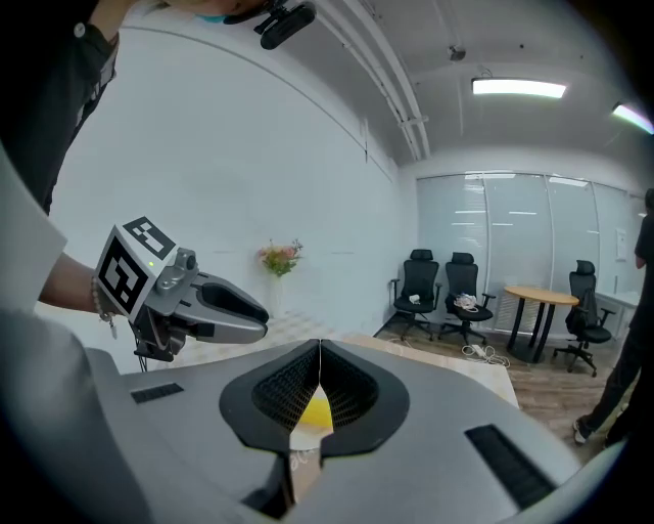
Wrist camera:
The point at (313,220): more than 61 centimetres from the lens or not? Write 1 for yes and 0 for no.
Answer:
1
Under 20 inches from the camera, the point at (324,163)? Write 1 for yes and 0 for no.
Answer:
0
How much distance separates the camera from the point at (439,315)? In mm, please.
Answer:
Around 2034 millimetres.
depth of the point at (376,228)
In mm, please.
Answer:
The depth is 1618 millimetres.
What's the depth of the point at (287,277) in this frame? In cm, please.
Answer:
Maybe 78.2 centimetres.
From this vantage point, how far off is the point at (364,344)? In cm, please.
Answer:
49.6 centimetres from the camera.
